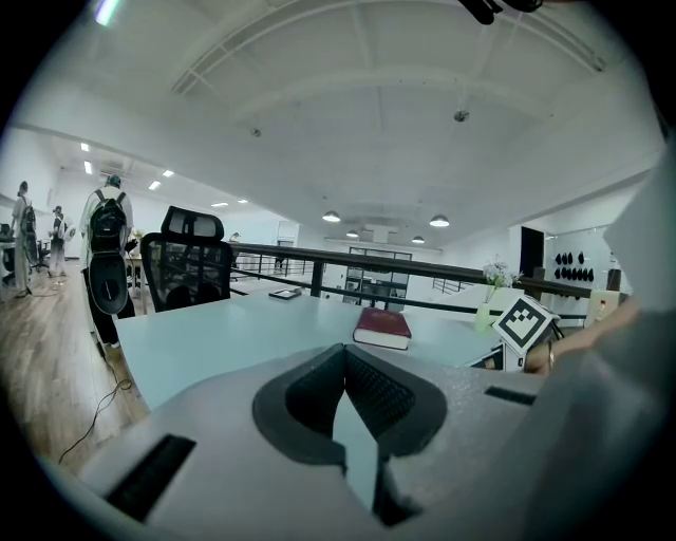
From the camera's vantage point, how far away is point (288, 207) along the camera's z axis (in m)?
4.391

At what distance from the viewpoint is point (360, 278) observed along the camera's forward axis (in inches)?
271.43

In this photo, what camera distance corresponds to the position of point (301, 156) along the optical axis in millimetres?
3233

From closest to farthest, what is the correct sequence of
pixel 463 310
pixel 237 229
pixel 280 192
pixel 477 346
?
1. pixel 477 346
2. pixel 463 310
3. pixel 280 192
4. pixel 237 229

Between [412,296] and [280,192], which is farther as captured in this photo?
[412,296]

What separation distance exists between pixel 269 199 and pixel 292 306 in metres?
3.877

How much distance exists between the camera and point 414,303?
2.763ft

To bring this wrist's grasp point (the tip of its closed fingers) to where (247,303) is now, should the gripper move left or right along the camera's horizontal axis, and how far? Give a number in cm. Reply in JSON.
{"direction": "left", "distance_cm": 38.5}

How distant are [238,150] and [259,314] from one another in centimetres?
337.8

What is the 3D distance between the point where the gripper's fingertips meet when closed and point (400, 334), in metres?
0.352

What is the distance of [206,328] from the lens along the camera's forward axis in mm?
344

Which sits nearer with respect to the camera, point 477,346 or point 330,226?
point 477,346

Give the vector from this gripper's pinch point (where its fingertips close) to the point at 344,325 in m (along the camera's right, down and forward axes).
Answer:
(0.011, 0.147, 0.421)

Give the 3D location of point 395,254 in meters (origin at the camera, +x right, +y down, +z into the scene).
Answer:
(2.437, -0.598, 6.687)

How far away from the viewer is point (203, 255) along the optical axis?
28.12 inches

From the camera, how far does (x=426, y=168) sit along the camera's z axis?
9.798ft

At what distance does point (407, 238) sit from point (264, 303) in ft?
21.945

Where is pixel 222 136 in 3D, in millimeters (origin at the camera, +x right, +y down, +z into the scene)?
(-2034, -2283, 1922)

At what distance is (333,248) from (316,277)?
613.0 cm

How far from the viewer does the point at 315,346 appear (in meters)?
0.378

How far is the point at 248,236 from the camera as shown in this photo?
18.160ft

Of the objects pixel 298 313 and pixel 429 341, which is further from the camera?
pixel 298 313

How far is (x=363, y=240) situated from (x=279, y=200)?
158.45 inches

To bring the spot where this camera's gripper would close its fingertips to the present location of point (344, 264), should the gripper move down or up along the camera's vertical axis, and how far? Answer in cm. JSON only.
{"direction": "up", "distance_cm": 7.2}

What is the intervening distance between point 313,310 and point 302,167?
4115mm

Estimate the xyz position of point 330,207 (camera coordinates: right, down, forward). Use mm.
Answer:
(-344, -2226, 5659)

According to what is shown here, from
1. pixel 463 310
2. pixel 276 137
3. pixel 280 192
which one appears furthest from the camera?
pixel 280 192
